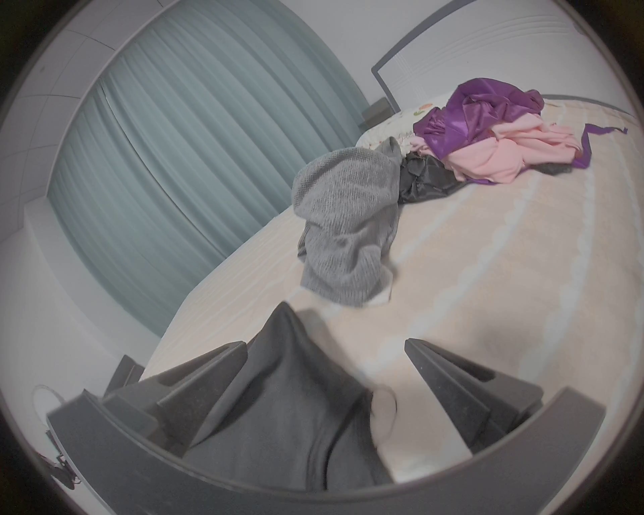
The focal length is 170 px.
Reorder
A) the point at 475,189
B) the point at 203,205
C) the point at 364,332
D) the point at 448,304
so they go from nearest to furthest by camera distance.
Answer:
the point at 448,304, the point at 364,332, the point at 475,189, the point at 203,205

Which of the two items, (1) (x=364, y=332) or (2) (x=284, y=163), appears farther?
(2) (x=284, y=163)

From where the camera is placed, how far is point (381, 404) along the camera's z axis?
0.089 meters

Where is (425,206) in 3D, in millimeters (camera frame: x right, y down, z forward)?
(145, -71, 214)

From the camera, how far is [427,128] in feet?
0.665

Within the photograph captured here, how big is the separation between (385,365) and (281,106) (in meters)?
1.516

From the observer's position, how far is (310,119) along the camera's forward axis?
1.095 meters

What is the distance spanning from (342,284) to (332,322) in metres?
0.049

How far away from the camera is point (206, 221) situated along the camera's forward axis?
122.4 cm

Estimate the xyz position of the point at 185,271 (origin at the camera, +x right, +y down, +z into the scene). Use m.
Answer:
(-1.259, 0.129, 1.353)

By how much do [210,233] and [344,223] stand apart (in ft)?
4.775

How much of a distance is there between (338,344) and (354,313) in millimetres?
33

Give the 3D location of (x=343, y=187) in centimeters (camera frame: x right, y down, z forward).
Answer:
(2.6, -8.1, 19.4)

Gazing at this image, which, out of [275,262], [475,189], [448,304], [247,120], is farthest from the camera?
[247,120]

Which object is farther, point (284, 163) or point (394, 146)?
point (284, 163)

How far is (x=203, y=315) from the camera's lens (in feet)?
1.505

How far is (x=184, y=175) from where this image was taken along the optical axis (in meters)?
1.042

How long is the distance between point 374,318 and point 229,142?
4.742 ft

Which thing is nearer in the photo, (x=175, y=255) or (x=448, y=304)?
(x=448, y=304)

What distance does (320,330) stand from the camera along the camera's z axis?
170 mm

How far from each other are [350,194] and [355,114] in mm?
1477

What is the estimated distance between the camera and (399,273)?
0.542 feet

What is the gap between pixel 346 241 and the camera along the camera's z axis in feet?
0.491
